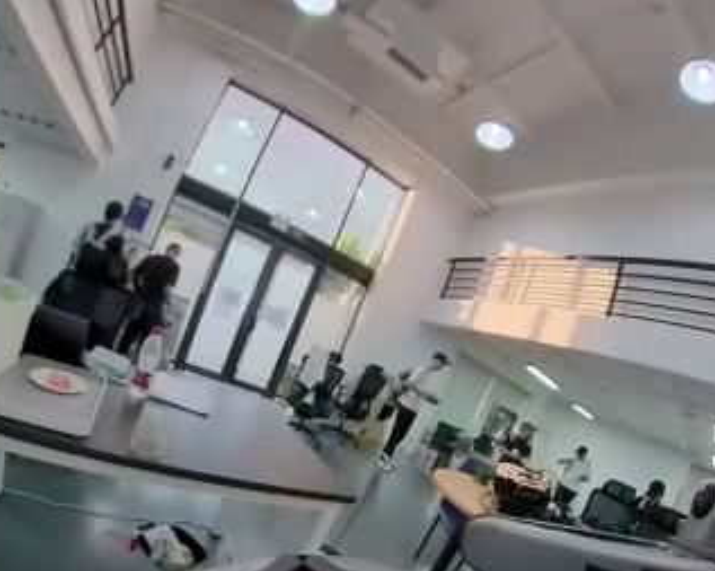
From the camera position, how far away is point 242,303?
494.2 cm

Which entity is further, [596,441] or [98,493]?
[596,441]

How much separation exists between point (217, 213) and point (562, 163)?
517.1cm

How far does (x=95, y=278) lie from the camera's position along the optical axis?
5.837 feet

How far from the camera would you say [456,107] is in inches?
227.76

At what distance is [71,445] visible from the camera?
0.468 m

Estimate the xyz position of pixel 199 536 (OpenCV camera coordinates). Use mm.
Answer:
(-754, 1191, 1234)

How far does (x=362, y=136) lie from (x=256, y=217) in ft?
7.181

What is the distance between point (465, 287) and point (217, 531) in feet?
17.599

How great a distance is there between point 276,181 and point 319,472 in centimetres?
496.1

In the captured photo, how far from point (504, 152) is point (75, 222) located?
679.2cm

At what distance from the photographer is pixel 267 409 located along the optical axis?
140.7 cm

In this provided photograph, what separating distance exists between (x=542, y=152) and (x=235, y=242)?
505.3cm

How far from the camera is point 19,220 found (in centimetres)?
295.5

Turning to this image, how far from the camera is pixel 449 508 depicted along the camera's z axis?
6.194 ft

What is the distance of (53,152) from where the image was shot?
3.456m

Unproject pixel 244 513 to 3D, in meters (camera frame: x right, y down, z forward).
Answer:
(-0.645, 1.321, 1.622)

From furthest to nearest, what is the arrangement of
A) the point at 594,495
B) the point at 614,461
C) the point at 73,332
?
the point at 614,461, the point at 594,495, the point at 73,332

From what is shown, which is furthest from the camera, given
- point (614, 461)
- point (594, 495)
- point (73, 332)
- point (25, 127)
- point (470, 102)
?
point (470, 102)

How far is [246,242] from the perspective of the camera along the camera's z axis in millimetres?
5014

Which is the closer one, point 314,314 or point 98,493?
point 98,493

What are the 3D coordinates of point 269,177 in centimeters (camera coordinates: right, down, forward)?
(-127.2, -167.1, 518.6)

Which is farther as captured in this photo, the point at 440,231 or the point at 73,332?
the point at 440,231
